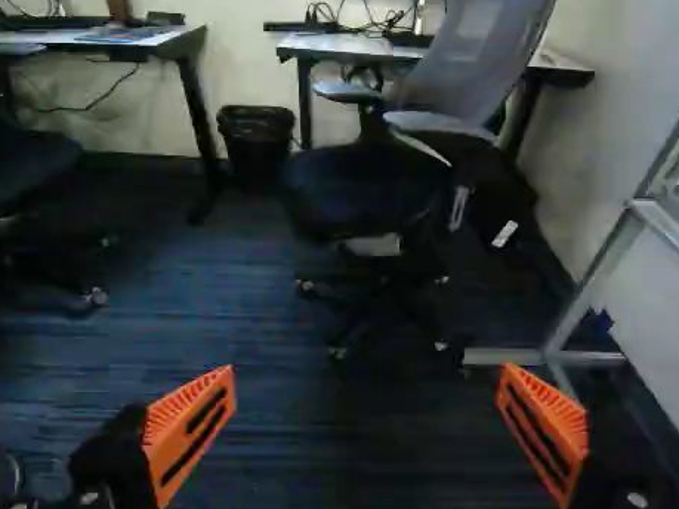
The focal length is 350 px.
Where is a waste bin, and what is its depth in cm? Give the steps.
Pixel: (255, 132)
Edges: (255, 107), (255, 191)
Span in the image = 191 - 107 = 84 px
Real span ≈ 42.3 cm
Distance from the camera = focal length · real span / span in the image = 350 · 42.3 / 84 = 176.2 cm
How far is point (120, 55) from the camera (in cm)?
121.0
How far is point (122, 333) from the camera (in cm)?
123.2
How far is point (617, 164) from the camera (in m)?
1.253
